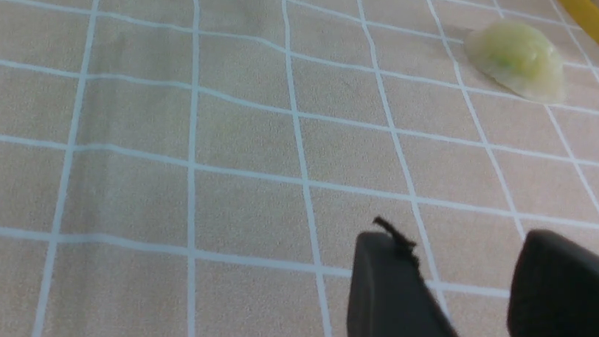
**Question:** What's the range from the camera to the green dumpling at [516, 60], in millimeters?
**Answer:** 352 millimeters

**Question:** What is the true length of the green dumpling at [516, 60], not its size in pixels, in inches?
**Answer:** 2.2 inches

